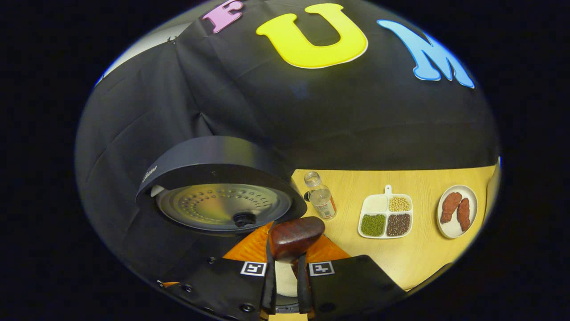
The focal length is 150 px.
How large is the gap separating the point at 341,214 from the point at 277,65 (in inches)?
24.56

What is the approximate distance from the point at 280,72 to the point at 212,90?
0.422 metres

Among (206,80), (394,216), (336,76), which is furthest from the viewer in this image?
(206,80)

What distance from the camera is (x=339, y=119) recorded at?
45.7cm

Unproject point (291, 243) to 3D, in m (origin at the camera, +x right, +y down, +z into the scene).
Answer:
(0.004, 0.050, 0.067)

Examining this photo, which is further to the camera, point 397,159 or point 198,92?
point 198,92

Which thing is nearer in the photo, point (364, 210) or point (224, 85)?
point (364, 210)

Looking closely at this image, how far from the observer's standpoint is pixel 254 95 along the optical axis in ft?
1.772

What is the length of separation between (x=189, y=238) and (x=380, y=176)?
3.486 ft

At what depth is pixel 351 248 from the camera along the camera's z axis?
29.4 centimetres

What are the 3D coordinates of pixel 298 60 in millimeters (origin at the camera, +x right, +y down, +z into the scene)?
(45, -381, 349)

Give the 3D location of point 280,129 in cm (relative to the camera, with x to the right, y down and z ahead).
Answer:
(-1.9, -17.2, 61.4)

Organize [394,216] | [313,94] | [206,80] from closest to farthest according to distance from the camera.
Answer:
[394,216] → [313,94] → [206,80]

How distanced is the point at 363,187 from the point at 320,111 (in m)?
0.343

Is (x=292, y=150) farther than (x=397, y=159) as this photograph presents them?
Yes

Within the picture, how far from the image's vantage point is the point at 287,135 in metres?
0.619

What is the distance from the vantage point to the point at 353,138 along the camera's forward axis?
18.70 inches

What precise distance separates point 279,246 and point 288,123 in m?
0.561

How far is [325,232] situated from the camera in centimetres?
38.0

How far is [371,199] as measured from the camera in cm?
37.8

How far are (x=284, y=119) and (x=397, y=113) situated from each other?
17.27 inches

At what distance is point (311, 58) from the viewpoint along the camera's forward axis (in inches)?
12.88

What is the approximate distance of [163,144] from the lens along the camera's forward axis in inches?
22.64
